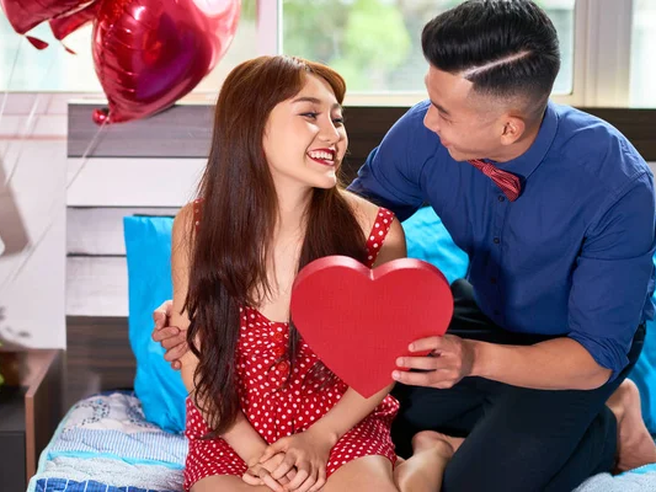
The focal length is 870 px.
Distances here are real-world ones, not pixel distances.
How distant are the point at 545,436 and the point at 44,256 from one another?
5.02 ft

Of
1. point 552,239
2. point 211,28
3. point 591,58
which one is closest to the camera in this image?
point 552,239

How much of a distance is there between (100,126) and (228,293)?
0.90m

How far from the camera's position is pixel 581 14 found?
96.8 inches

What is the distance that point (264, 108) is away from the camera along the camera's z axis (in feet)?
5.16

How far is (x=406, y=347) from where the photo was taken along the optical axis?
1.40 m

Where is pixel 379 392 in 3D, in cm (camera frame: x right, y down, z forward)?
(9, 27, 159)

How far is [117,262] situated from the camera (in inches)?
93.6

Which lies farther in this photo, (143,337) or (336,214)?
(143,337)

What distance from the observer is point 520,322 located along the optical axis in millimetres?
1745

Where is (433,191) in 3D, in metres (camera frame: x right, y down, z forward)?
(0.22, -0.11, 1.76)

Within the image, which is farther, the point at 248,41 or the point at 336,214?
the point at 248,41

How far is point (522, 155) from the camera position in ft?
5.17

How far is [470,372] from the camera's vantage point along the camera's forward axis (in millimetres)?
1440

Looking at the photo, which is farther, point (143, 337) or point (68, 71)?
point (68, 71)

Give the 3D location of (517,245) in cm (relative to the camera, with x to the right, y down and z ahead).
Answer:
(36, 0, 164)

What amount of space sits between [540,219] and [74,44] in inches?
59.9

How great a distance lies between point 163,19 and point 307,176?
25.4 inches

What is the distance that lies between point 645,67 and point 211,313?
1592mm

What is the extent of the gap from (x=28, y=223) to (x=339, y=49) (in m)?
1.02

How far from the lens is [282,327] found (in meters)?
1.65

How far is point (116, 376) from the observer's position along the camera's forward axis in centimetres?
238

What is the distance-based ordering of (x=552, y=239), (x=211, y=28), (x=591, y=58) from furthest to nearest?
(x=591, y=58) → (x=211, y=28) → (x=552, y=239)
